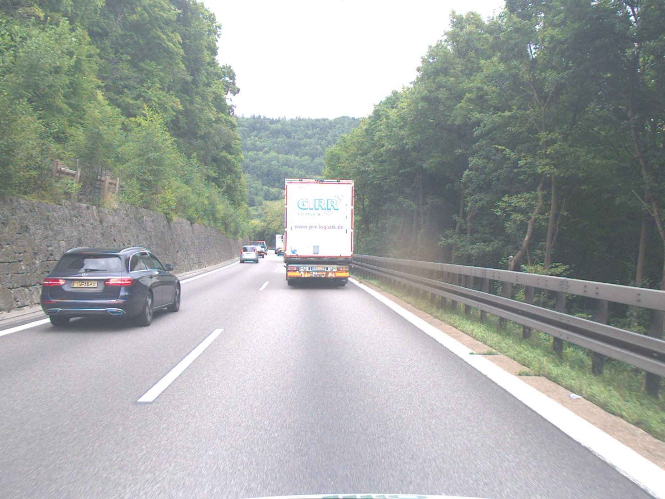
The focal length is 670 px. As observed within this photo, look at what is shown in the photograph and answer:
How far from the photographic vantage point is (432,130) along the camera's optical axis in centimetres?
3383

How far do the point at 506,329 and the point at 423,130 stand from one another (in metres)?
22.0

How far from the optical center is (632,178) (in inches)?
834

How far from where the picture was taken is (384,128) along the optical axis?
44.7 metres

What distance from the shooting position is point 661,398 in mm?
7448

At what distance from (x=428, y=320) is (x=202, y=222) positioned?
3911 cm

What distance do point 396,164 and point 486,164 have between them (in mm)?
18366

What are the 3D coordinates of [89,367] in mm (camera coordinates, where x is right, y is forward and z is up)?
(-3165, 8788, -1465)

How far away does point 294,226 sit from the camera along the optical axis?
2418 centimetres

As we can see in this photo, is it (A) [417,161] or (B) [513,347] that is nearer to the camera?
(B) [513,347]

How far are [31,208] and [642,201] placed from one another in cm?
1669

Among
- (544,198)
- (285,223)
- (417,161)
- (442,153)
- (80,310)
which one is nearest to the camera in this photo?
(80,310)

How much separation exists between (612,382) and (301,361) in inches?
161

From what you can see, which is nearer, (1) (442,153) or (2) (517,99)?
(2) (517,99)

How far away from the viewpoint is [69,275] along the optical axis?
11009mm

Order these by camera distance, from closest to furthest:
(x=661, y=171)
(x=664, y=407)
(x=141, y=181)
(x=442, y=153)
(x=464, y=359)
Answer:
1. (x=664, y=407)
2. (x=464, y=359)
3. (x=661, y=171)
4. (x=141, y=181)
5. (x=442, y=153)

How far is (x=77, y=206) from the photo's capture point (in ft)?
69.0

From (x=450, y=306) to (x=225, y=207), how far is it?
51.5 meters

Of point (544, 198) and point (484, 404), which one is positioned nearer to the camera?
point (484, 404)

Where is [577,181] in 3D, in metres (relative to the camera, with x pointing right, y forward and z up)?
(7.89, 21.47, 2.06)

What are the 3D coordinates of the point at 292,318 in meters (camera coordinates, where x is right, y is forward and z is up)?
(-0.90, 15.23, -1.49)

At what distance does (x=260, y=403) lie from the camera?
22.4 feet

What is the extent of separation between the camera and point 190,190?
172 feet
